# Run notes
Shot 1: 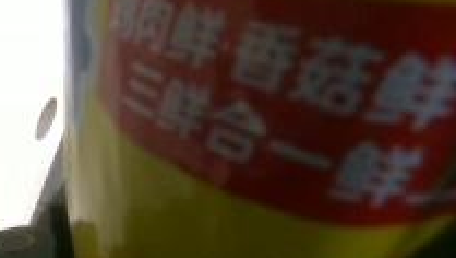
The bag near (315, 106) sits 0.052 m from the camera.
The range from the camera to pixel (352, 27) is 0.049 m.
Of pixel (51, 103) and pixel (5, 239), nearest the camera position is pixel (5, 239).
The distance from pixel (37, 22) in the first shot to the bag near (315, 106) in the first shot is 0.411 m.
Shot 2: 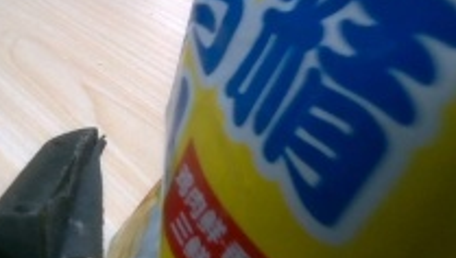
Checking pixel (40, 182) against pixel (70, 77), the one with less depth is pixel (40, 182).
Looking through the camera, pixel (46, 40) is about 0.319 m away.
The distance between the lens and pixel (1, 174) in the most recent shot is 0.215 m.
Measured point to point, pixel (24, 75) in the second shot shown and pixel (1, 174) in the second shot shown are 0.088 m apart.
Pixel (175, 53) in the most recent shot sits 0.338 m from the camera.
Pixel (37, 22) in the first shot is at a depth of 0.410 m.
